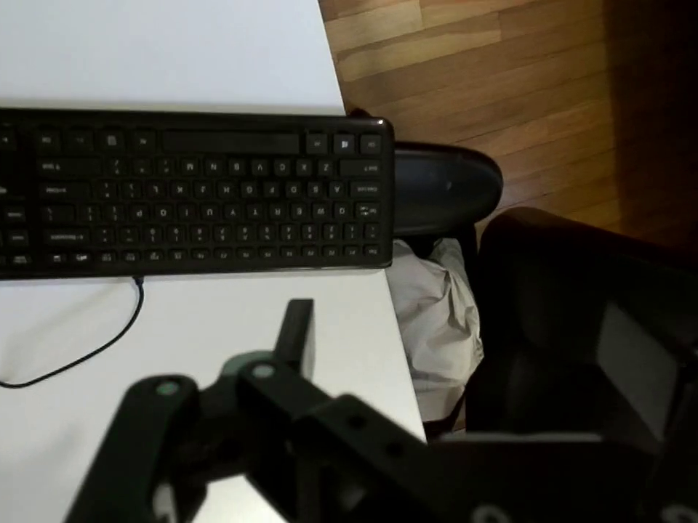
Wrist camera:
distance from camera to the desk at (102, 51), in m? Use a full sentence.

The estimated depth of the desk at (102, 51) from the camera is 0.43 metres.

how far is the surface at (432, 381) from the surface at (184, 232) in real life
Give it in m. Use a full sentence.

The distance separating the surface at (184, 232) and the surface at (432, 381) is roughly 0.49 metres.

